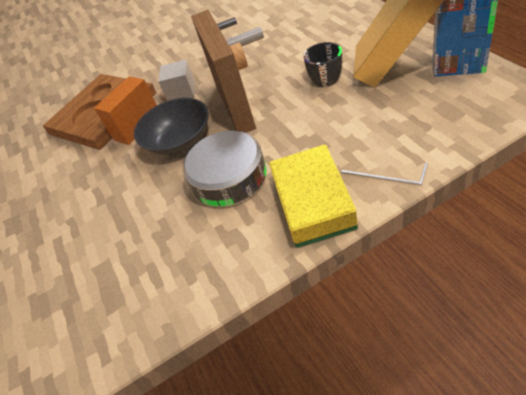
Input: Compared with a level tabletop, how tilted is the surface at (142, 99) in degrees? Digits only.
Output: 90
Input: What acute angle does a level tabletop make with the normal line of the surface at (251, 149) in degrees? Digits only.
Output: 89
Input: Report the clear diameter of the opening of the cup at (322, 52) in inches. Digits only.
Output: 1.6
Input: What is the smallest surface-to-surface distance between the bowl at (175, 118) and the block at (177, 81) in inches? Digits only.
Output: 1.4
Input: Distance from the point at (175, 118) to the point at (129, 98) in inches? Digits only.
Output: 2.4
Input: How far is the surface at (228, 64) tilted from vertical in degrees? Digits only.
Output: 0
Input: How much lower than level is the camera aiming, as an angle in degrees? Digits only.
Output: 47
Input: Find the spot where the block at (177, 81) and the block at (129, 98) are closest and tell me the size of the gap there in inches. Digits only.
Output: 0.7
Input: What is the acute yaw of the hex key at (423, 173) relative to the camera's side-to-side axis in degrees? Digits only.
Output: 24
